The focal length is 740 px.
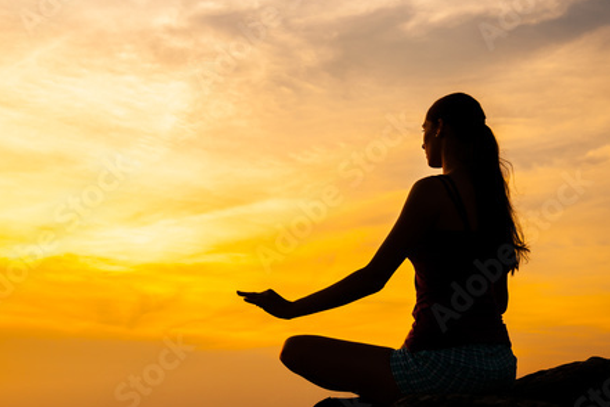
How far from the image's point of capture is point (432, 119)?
8332mm

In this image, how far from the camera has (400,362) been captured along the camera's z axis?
8119 millimetres

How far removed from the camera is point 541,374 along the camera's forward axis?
9832 millimetres

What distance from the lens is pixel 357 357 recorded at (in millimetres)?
8155

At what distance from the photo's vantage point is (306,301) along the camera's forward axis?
23.7 feet

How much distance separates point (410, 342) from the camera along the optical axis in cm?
825

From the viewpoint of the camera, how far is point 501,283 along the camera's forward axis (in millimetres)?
7944
